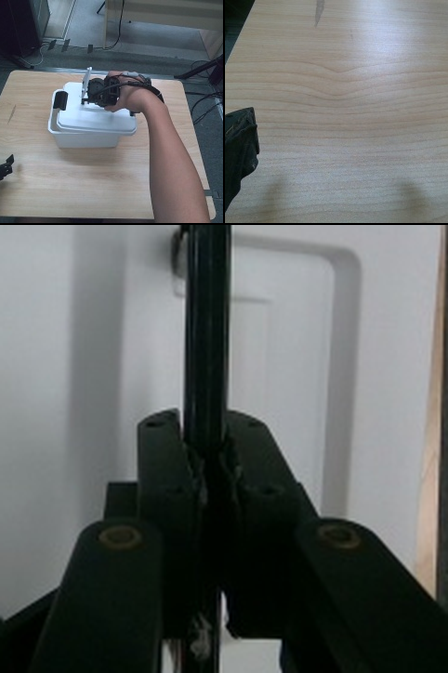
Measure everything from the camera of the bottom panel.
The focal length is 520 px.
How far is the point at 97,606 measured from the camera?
0.060 meters

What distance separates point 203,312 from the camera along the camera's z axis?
9.1 cm

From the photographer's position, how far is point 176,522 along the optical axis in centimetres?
8.0

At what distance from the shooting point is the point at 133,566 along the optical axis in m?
0.067

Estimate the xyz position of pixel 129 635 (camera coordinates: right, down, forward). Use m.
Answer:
(-0.010, 0.020, 0.056)

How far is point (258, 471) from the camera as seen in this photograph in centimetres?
8.7

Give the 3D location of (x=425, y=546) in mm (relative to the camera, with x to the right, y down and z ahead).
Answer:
(153, 75, 430)

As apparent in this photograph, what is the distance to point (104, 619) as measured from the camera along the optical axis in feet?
0.191

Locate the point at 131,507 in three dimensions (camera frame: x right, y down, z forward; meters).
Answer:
(-0.016, 0.010, 0.088)

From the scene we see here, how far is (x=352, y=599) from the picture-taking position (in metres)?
0.064

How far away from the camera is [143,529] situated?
7.5cm

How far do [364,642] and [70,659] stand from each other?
0.031m

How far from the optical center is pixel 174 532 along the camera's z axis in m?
0.080
